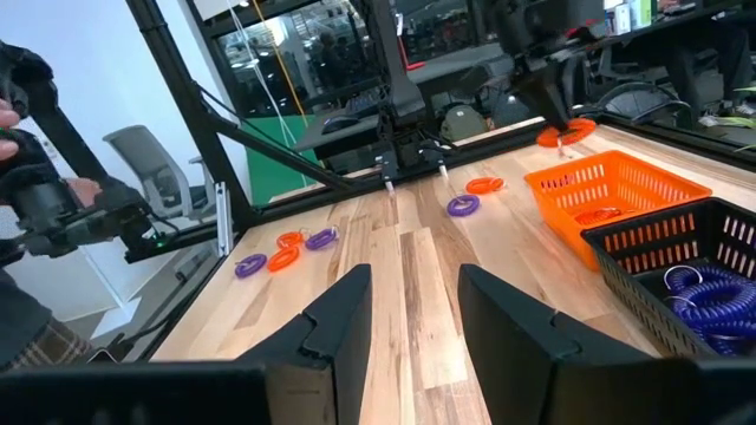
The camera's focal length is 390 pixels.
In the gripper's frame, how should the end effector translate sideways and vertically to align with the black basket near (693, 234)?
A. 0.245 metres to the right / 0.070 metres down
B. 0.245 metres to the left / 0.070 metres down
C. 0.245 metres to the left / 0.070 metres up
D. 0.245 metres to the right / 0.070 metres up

A

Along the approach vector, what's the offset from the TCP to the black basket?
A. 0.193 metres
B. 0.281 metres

A

